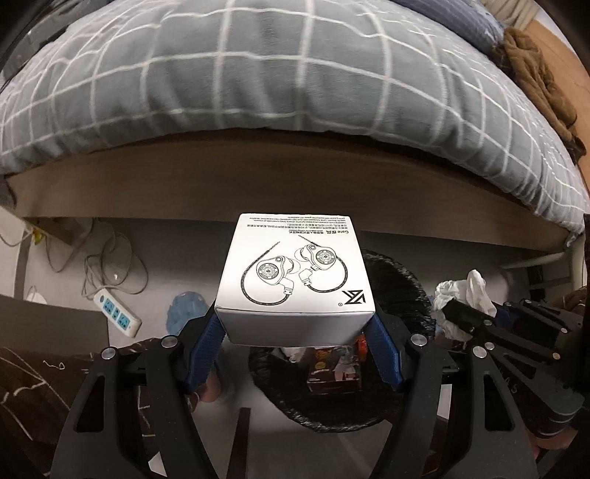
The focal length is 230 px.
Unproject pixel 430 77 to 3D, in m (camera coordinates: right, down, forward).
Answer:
(0.089, -0.107, 0.098)

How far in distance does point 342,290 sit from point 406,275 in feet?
0.900

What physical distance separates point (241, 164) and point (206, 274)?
1.333 feet

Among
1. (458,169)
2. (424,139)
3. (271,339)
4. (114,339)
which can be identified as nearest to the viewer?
(271,339)

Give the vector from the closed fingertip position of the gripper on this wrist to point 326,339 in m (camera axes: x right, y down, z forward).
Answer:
(0.017, 0.015, -0.023)

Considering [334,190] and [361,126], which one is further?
[334,190]

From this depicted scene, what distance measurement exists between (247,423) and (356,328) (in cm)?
50.4

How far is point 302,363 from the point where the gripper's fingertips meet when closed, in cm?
33.8

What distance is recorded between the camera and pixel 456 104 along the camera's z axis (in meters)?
0.105

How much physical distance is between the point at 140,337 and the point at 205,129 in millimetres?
576

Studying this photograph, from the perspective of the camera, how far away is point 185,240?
54.7cm

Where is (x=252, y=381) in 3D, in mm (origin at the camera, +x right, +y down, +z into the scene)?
(-98, 337, 469)

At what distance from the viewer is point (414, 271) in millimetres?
600

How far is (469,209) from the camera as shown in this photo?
24.4 centimetres

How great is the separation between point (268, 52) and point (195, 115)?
0.057 metres

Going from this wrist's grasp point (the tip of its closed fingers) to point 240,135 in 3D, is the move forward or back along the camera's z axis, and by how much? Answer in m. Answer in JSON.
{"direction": "forward", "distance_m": 0.028}

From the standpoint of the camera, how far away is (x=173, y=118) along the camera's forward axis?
11.2 cm

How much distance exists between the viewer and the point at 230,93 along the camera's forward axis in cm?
10.4

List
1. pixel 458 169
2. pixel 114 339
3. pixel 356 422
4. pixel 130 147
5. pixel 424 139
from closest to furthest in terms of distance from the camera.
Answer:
1. pixel 424 139
2. pixel 130 147
3. pixel 458 169
4. pixel 356 422
5. pixel 114 339

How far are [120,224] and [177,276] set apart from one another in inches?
10.21

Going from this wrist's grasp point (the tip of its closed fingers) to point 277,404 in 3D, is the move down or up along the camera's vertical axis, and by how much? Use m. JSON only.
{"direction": "down", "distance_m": 0.179}

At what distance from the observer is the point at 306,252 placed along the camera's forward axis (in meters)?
0.115

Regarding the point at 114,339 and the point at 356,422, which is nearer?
the point at 356,422

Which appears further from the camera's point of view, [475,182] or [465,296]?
[475,182]

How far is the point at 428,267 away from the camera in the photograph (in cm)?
60.9

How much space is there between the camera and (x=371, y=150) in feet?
0.570

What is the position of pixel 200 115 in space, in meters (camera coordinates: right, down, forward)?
(-0.056, -0.077, 0.113)
